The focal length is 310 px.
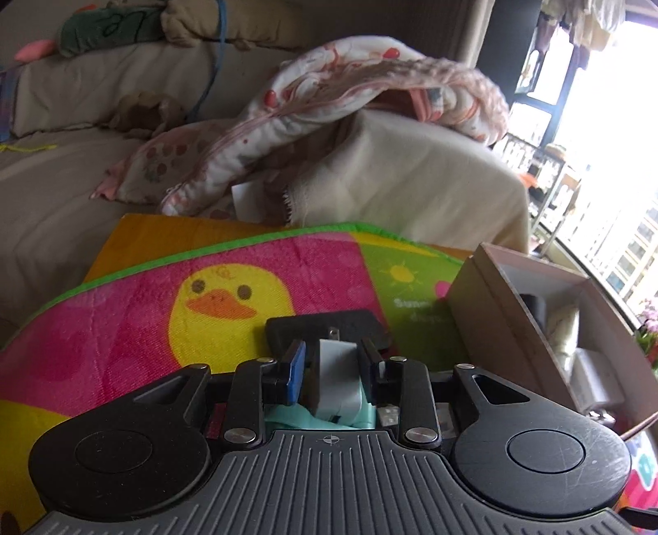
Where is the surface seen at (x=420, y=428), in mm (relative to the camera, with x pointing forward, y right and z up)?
(63, 21, -37)

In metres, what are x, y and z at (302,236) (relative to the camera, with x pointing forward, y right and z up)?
(0.302, -0.027, 0.035)

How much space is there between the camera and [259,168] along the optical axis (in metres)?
0.36

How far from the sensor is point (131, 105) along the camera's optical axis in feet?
1.92

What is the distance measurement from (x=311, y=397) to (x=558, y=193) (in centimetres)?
238.4

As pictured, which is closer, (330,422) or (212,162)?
(330,422)

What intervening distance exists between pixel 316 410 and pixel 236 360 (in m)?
0.06

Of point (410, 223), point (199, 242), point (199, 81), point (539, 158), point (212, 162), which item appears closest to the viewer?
point (199, 242)

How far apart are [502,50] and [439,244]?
81.5cm

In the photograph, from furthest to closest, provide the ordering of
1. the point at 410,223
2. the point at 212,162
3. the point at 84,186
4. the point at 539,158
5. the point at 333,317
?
1. the point at 539,158
2. the point at 84,186
3. the point at 410,223
4. the point at 212,162
5. the point at 333,317

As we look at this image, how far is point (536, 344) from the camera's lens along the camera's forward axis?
0.16 m

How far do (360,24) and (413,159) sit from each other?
792 mm

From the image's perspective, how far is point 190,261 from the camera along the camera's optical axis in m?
0.23

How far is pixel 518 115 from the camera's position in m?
2.31

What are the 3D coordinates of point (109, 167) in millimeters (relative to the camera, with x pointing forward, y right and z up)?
(459, -425, 202)

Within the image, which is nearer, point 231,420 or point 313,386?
point 231,420

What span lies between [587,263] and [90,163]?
2589mm

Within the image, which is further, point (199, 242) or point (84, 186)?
point (84, 186)

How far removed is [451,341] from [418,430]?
0.19 m

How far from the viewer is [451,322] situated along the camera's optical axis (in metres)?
0.26

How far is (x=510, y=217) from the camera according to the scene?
37.1 cm

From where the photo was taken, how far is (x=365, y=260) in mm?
297

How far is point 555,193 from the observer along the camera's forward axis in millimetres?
1737
